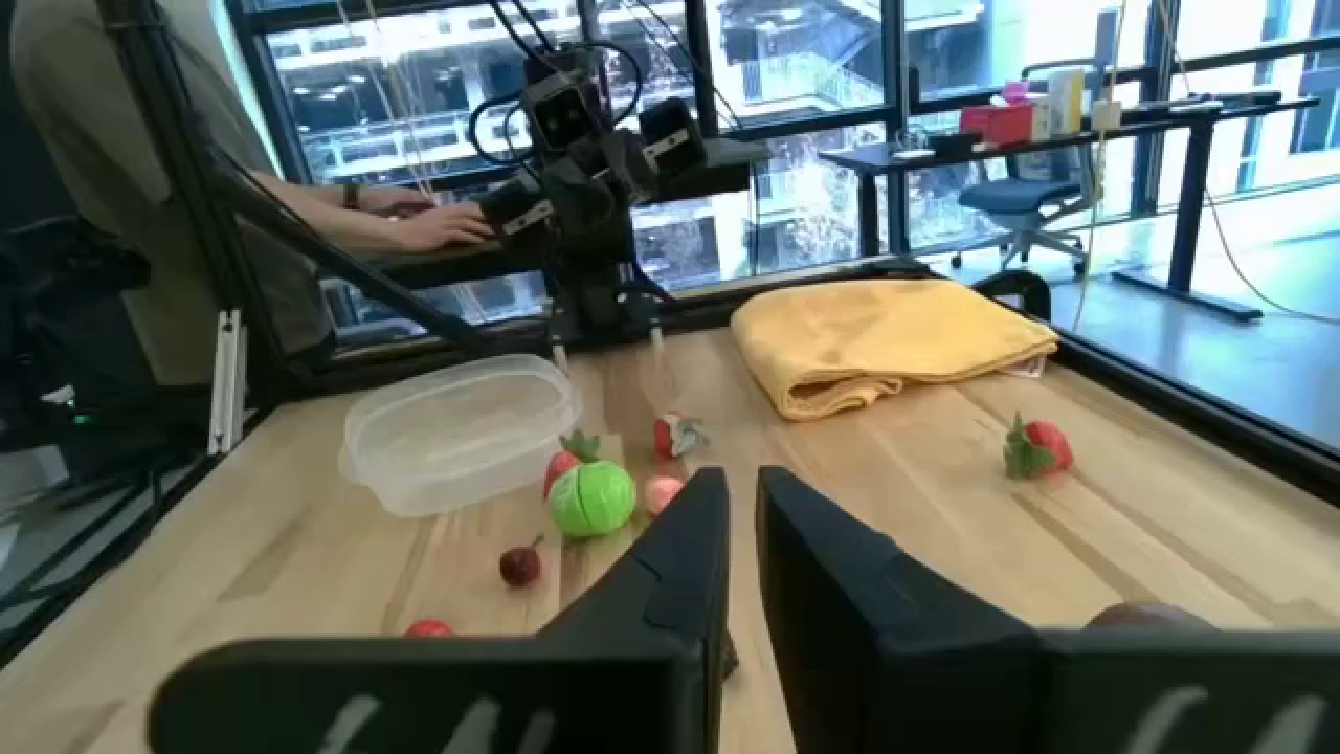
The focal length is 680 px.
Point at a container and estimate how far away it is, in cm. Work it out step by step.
Location: (453, 432)
Endpoints: (344, 472), (579, 396)
Apparent size = √((579 − 344)² + (472 − 396)²) = 247 px
True size ≈ 19.3 cm
Distance = focal length × true size / apparent size = 680 × 19.3 / 247 = 53.1 cm
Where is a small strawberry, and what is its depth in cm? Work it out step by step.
Location: (1039, 453)
Endpoints: (1038, 422), (1038, 476)
Apparent size = 476 − 422 = 54 px
True size ≈ 3.3 cm
Distance = focal length × true size / apparent size = 680 × 3.3 / 54 = 41.6 cm
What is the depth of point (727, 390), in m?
0.59
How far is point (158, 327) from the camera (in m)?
0.74
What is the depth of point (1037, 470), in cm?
40.9
